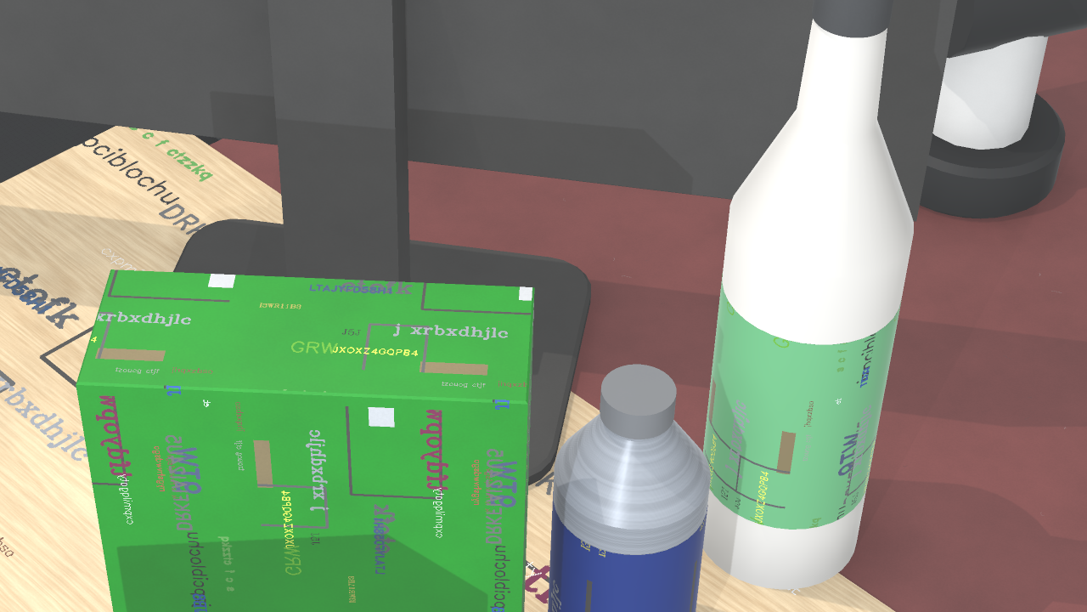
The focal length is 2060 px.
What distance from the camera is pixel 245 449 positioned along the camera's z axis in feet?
2.460

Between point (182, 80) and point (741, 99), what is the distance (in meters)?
0.260

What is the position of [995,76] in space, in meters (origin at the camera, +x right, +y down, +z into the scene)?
(0.245, -0.124, 1.115)

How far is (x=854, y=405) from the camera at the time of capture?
87.3 centimetres

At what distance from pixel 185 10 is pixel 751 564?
35.9 cm

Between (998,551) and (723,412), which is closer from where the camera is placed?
(723,412)

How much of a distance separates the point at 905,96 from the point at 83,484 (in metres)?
0.424

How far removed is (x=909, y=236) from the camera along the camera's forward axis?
838 mm

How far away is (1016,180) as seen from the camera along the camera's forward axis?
1138mm

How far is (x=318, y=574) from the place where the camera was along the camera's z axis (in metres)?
0.793

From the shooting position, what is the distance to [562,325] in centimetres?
106.1

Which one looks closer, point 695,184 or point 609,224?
point 695,184

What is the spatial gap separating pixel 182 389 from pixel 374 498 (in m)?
0.085

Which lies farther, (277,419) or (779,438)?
(779,438)

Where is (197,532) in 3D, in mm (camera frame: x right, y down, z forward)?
(-131, 86, 780)

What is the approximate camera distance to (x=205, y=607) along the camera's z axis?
80.8 cm

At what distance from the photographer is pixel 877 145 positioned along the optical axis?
813 millimetres
